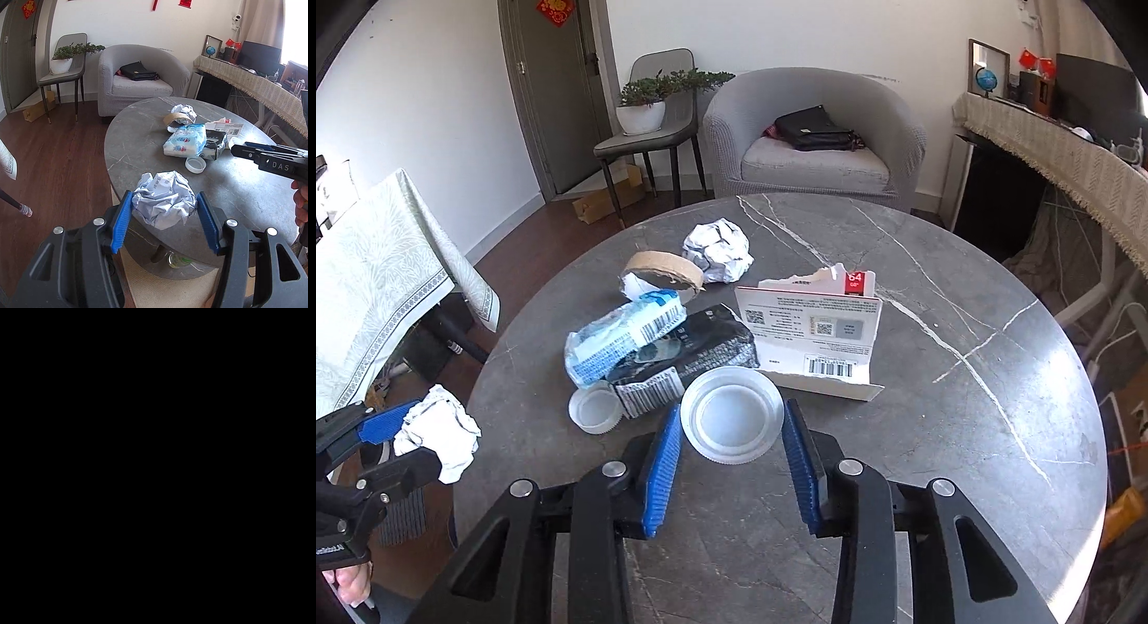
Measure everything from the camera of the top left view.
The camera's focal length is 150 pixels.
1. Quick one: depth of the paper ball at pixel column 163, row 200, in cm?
About 10.2 cm from the camera.
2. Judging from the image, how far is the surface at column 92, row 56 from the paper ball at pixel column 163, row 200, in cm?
approx 163.2 cm
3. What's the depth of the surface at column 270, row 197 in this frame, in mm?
Somewhere near 184 mm.
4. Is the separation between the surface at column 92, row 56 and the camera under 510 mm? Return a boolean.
False
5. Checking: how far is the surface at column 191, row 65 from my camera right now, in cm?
149.3 cm, roughly.
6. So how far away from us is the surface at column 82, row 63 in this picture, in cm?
It's 109.2 cm away.
